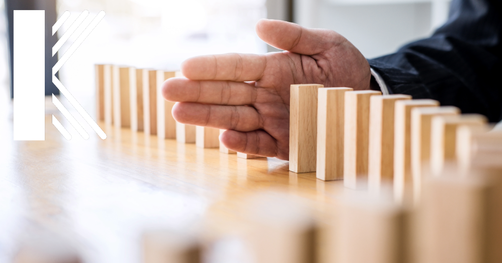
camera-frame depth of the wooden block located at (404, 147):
19.5 inches
